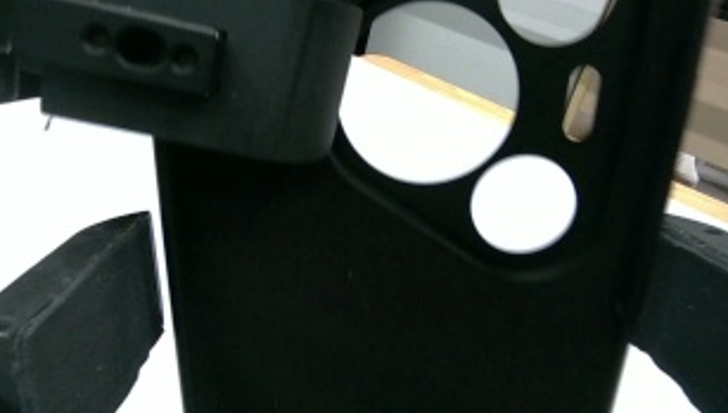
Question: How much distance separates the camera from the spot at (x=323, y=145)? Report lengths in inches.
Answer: It's 3 inches away.

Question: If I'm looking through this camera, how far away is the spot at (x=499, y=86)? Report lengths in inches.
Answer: Somewhere near 62 inches.

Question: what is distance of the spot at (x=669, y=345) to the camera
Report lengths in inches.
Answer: It's about 3 inches away.

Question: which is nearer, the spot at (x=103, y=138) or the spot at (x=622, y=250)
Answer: The spot at (x=622, y=250) is in front.

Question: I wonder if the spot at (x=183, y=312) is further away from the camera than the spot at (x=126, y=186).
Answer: No

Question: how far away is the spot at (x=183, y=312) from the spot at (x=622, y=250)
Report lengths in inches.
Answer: It comes to 3 inches.

